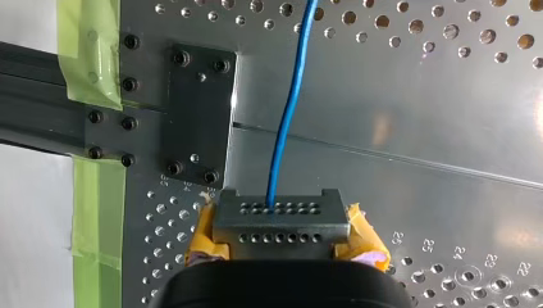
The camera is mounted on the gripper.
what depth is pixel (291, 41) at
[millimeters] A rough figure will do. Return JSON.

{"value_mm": 251}

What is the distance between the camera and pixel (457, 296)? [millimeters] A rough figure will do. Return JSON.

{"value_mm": 265}

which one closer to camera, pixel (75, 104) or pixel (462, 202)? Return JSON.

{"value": "pixel (462, 202)"}

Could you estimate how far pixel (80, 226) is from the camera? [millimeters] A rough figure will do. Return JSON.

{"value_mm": 339}

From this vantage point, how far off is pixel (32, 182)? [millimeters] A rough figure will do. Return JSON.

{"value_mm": 341}

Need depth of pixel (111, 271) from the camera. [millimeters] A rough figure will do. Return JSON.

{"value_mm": 343}

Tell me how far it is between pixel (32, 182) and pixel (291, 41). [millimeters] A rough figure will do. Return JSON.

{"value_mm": 259}

